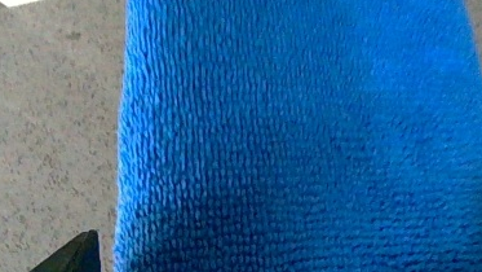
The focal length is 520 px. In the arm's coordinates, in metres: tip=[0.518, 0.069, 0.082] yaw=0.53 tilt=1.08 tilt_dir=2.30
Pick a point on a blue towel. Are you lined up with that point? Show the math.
Blue towel: pixel (296, 124)
Where the gripper would land if lowered vertically: (308, 262)
Gap right in the image ≈ -0.001 m
Gap up in the image ≈ 0.032 m
Image right, in the arm's axes = (cos(yaw), sin(yaw)) = (cos(0.53), sin(0.53)) = (0.863, 0.506)
Image up, in the arm's axes = (-sin(yaw), cos(yaw)) = (-0.506, 0.863)
Move = gap right · image right + gap up · image up = -0.001 · (0.863, 0.506) + 0.032 · (-0.506, 0.863) = (-0.017, 0.027) m
New position = tip + move = (0.518, 0.069) + (-0.017, 0.027) = (0.501, 0.096) m
Distance to move = √((-0.017)² + 0.027²) = 0.032 m
Lined up (within 0.02 m)? 0.032 ≥ 0.02, so no
